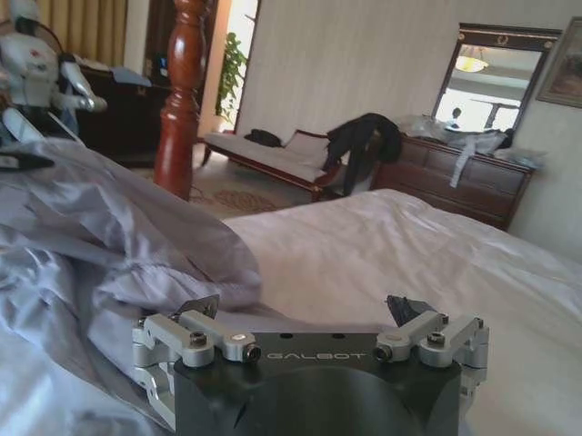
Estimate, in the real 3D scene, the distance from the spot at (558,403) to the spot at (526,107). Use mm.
3142 mm
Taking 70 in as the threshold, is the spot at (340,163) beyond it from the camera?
Yes
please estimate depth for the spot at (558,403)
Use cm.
48.4 cm
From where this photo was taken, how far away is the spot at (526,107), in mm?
2910 mm
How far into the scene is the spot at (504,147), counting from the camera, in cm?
288.9 cm
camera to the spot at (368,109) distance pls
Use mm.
3702 mm
